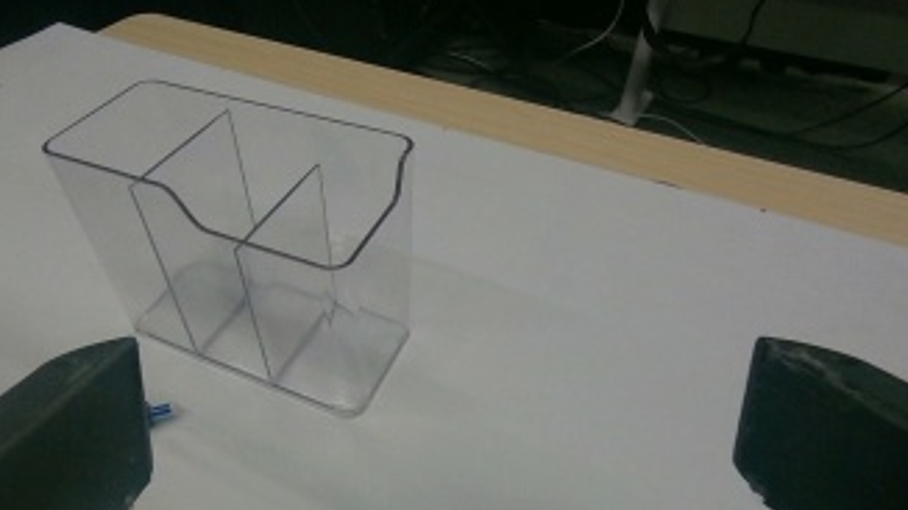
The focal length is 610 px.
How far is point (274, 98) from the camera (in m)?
0.455
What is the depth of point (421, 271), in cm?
31.8
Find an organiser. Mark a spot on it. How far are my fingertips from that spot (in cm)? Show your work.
Where the fingertips would meet: at (431, 355), depth ~ 11.2 cm
Organiser: at (254, 249), depth ~ 20.4 cm
Ahead = object depth - fingertip depth = 20.4 - 11.2 = 9.2 cm
Right of the fingertips ~ -5.2 cm
Down from the fingertips ~ -3.0 cm
Total distance = sqrt(ahead**2 + right**2 + down**2) = sqrt(9.2**2 + (-5.2)**2 + (-3.0)**2) = 11.0 cm
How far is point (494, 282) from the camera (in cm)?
31.1
